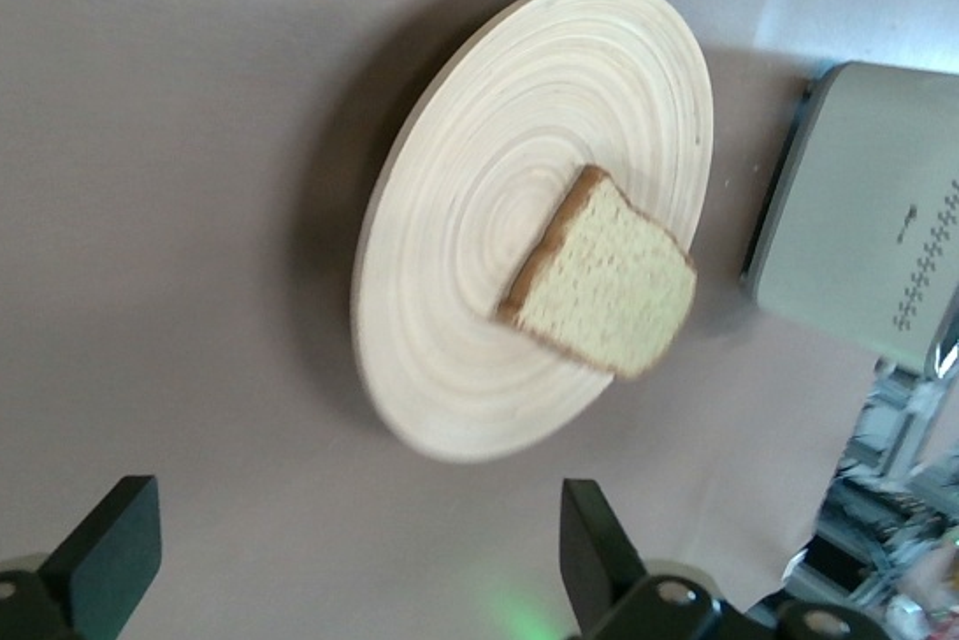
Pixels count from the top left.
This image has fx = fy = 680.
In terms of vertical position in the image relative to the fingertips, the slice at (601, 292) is further up.
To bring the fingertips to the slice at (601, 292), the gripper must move 14.3 cm right, 1.5 cm up and 29.5 cm forward.
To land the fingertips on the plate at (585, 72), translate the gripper 11.6 cm right, 15.0 cm up and 24.2 cm forward.
